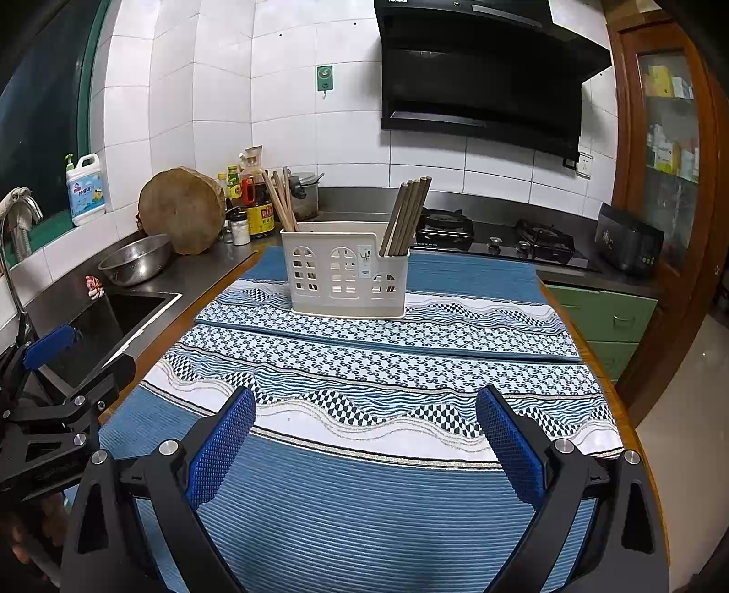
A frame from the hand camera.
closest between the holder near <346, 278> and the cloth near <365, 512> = cloth
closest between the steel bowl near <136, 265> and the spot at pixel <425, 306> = spot at pixel <425, 306>
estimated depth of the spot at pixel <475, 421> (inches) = 10.9
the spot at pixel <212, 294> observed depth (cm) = 56.1
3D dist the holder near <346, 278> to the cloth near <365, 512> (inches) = 12.5
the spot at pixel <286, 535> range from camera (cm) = 17.0
